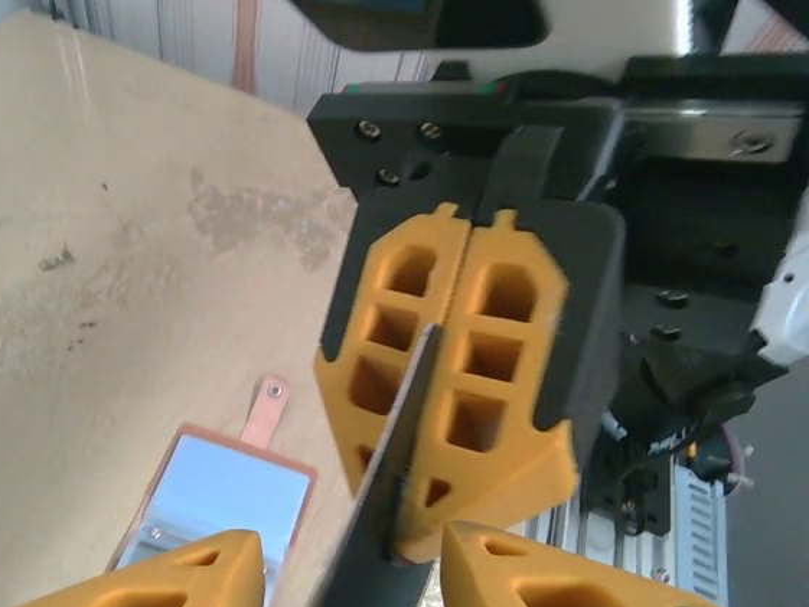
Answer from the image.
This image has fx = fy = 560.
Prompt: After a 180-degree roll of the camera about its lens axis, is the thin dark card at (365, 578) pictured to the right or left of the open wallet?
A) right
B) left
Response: B

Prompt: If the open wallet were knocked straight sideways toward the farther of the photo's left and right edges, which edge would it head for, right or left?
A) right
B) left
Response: A

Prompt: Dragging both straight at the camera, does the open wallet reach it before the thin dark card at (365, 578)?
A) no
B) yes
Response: A

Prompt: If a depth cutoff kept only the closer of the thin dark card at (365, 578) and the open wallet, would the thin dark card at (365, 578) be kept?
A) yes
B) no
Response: A

